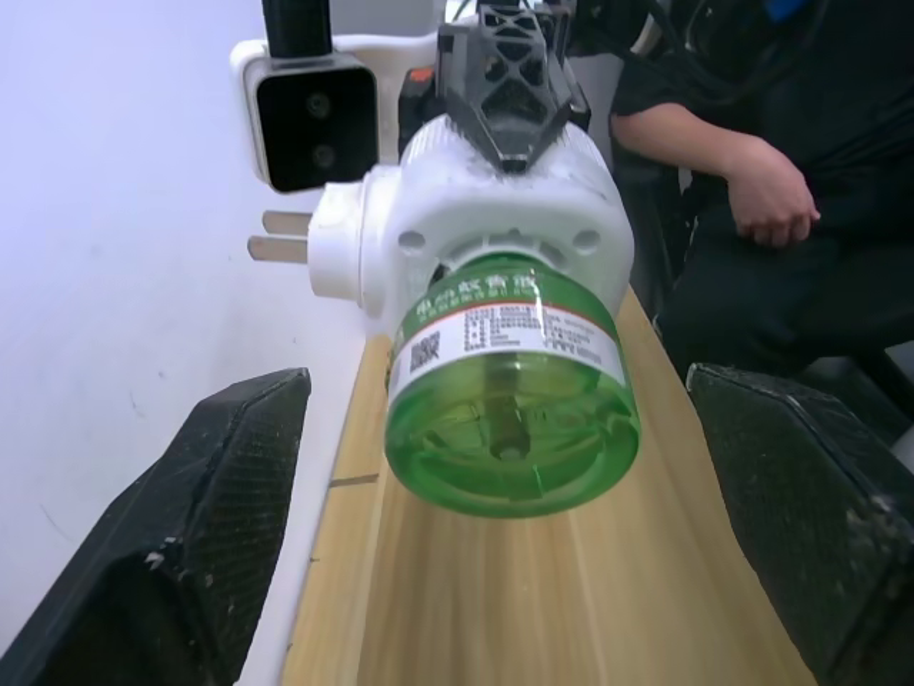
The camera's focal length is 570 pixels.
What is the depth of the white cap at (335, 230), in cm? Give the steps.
Actual size ~ 2.5 cm
Edge pixels: (332, 296), (338, 185)
Size in the image = sqrt((338 - 332)**2 + (296 - 185)**2) = 111 px
Depth = focal length * actual size / size in the image = 570 * 2.5 / 111 = 12.8 cm
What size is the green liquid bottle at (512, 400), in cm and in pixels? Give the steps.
Actual size ~ 5.3 cm
Edge pixels: (512, 255), (512, 516)
Size in the image = 516 - 255 = 261 px
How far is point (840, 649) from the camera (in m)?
0.064
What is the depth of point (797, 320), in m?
0.868
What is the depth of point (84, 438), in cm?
26.5
